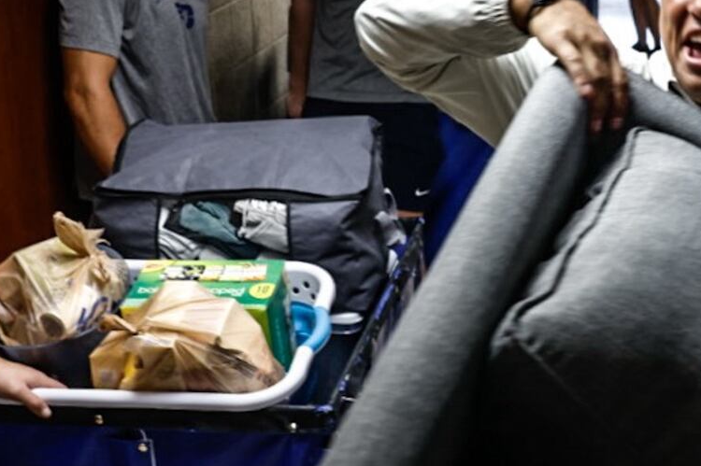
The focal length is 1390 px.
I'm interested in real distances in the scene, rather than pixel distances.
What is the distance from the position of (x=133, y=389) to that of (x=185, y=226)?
439mm

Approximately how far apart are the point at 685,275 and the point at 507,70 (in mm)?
888

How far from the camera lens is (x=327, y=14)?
437 centimetres

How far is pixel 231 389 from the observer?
2.16m

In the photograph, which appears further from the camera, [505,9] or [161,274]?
[161,274]

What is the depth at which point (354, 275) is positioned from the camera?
8.28 feet

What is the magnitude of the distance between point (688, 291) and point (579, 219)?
119mm

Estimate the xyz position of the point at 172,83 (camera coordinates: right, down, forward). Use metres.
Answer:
(-0.44, -0.37, 3.42)

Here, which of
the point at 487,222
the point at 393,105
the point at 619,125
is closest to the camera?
the point at 487,222

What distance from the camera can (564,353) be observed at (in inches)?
34.9

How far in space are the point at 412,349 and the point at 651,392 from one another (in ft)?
0.64

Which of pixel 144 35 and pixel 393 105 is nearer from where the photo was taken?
pixel 144 35

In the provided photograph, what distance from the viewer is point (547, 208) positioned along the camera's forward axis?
1043 mm

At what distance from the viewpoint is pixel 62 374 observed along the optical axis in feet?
7.47

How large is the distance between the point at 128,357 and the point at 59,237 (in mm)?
314

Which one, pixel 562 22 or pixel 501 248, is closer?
pixel 501 248

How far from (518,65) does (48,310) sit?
89cm

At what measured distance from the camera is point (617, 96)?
4.22 ft

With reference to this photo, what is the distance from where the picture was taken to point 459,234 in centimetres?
94

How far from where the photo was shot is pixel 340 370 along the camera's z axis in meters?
2.41

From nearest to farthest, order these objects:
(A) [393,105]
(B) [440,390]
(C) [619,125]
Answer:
(B) [440,390]
(C) [619,125]
(A) [393,105]

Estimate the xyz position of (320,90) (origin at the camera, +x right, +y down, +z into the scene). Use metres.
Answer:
(-0.10, -0.45, 4.38)

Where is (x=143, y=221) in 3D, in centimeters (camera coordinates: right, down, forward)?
(-38, -2, 256)
